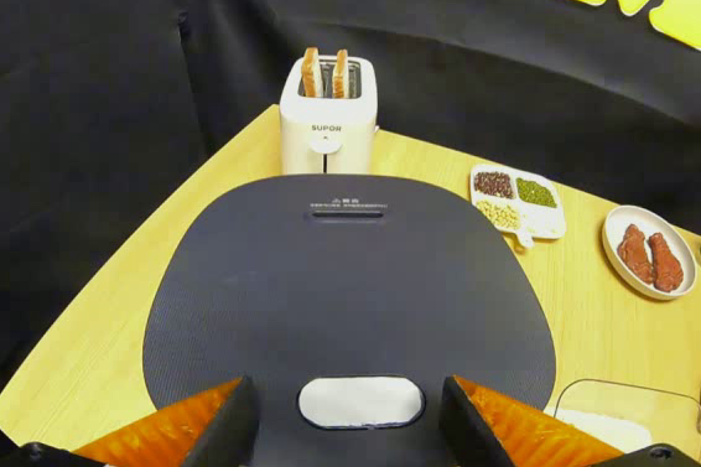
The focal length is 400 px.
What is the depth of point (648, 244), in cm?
50.9
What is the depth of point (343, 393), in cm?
14.0
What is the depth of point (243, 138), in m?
0.602
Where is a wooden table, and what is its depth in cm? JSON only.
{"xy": [94, 370], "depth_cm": 30.6}
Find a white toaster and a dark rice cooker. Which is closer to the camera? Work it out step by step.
White toaster: pixel (327, 110), depth: about 42.3 cm
Dark rice cooker: pixel (342, 284), depth: about 17.9 cm
Depths: 17.9 < 42.3
Answer: dark rice cooker
